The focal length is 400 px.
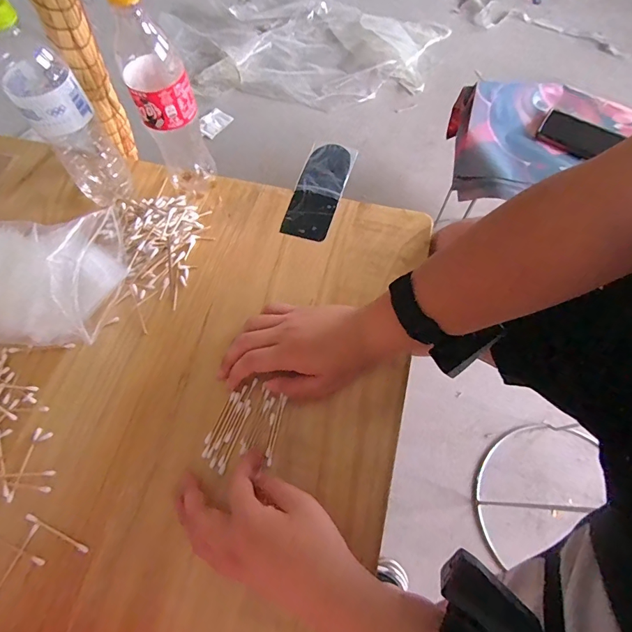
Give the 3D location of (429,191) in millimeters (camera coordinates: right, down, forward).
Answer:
(340, -374, 1197)

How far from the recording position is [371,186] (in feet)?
3.944

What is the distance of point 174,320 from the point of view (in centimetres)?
45.9

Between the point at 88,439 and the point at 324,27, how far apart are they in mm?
1602

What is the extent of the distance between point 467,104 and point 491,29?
104.3cm

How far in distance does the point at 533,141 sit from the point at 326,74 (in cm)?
90.0

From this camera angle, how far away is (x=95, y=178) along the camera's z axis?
53.1 centimetres

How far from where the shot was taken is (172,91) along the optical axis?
397 mm

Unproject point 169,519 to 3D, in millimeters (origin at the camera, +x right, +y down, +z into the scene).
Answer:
(-140, 195, 375)

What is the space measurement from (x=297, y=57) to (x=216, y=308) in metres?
1.261

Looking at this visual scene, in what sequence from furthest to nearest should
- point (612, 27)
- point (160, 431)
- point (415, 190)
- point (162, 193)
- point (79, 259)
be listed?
1. point (612, 27)
2. point (415, 190)
3. point (162, 193)
4. point (79, 259)
5. point (160, 431)

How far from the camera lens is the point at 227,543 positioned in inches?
12.28

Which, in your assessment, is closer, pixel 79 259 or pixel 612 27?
pixel 79 259

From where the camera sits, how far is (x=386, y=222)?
1.683ft

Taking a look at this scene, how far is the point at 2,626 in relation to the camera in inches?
13.09

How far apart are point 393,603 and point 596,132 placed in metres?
0.779

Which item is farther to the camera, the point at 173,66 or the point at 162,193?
the point at 162,193

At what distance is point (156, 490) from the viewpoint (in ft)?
1.266

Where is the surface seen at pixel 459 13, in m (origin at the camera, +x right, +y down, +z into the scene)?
(0.520, -1.099, 1.453)

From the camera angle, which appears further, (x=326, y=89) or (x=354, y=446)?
(x=326, y=89)

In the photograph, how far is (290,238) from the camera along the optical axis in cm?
50.8

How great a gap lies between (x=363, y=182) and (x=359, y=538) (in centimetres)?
104.5

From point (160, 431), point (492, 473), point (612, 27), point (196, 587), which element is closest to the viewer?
point (196, 587)
